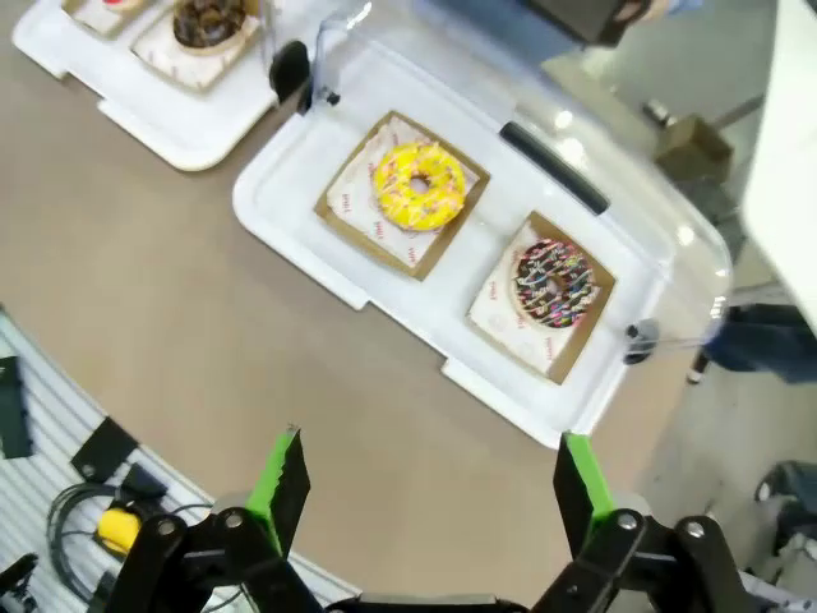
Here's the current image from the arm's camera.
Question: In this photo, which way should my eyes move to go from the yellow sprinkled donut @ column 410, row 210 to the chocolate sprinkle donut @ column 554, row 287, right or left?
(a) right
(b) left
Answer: a

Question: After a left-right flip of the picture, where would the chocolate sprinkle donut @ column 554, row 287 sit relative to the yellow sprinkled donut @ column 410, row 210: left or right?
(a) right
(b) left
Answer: b

